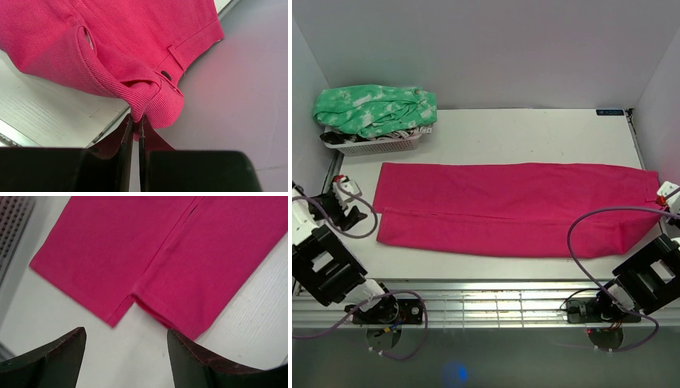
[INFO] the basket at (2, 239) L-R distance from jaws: 221 mm to the left
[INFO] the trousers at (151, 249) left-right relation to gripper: right
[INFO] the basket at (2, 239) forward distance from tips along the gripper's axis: 217 mm
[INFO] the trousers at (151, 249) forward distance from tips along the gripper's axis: 183 mm
